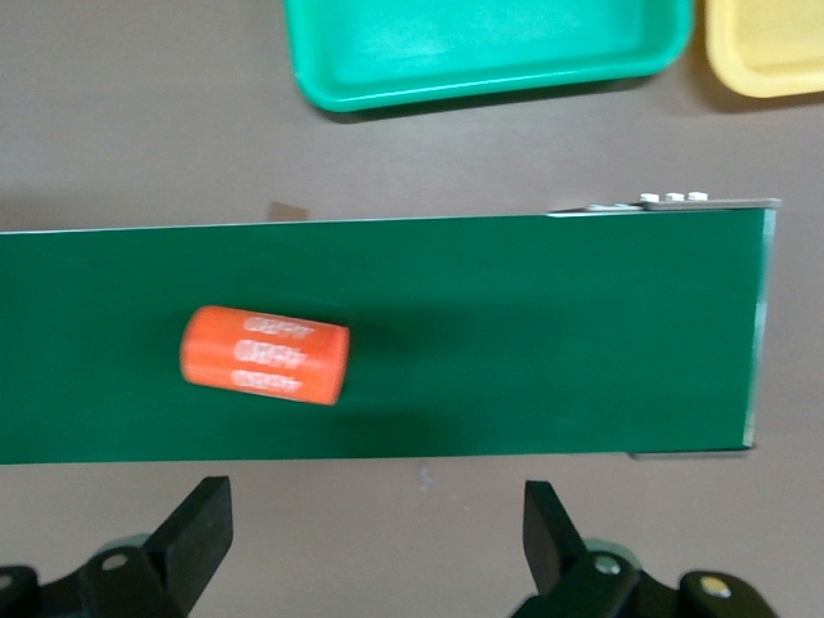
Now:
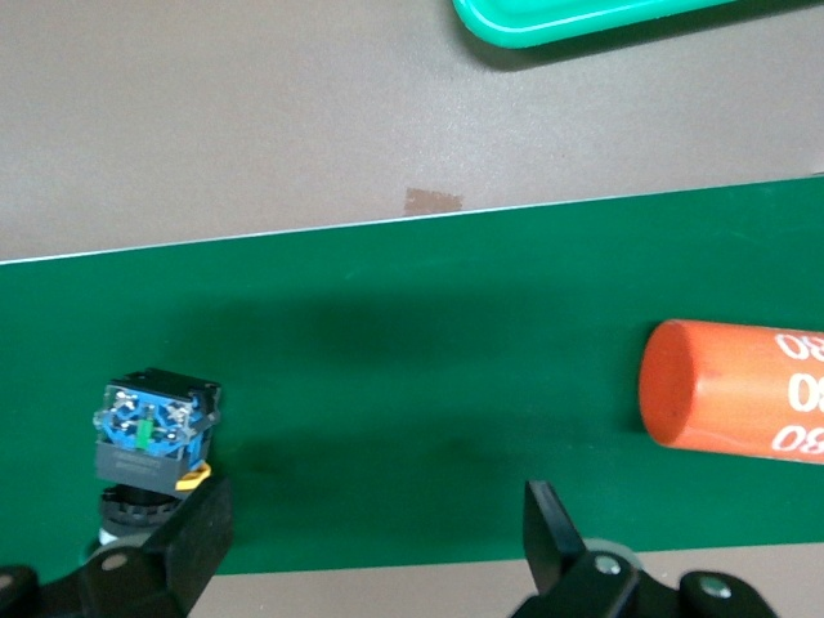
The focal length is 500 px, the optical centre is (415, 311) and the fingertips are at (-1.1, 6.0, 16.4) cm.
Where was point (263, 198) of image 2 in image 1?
[165, 200]
